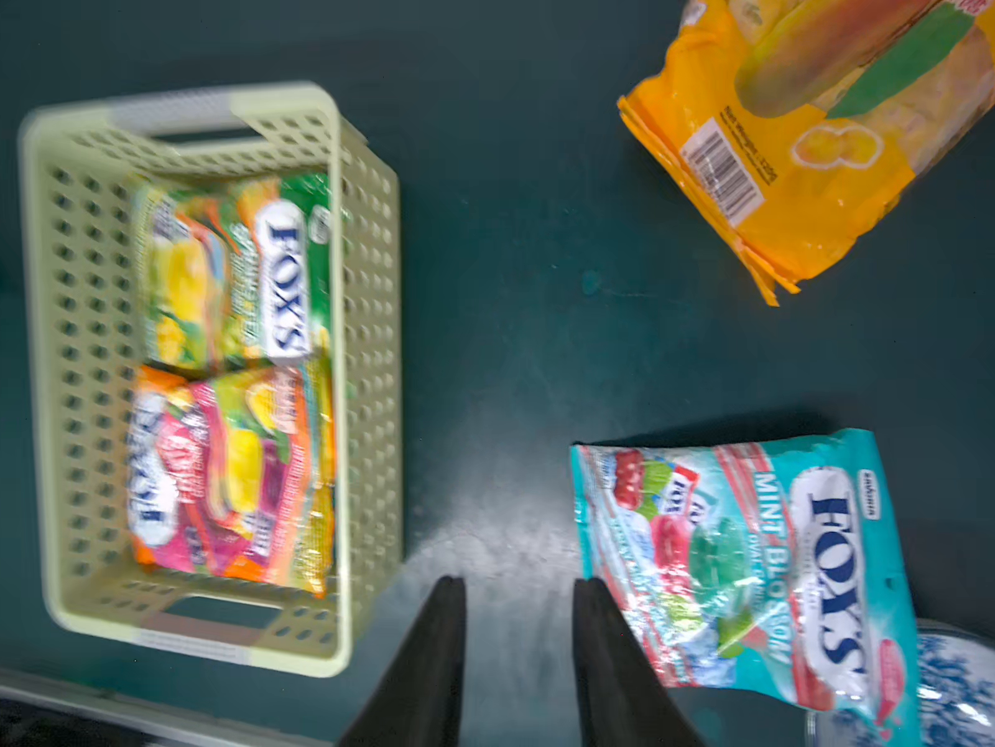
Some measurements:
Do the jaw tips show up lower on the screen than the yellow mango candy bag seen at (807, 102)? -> yes
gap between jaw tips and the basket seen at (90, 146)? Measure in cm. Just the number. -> 36.4
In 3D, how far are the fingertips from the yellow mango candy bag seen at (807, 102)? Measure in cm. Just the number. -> 25.4
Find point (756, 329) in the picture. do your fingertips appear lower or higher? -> lower
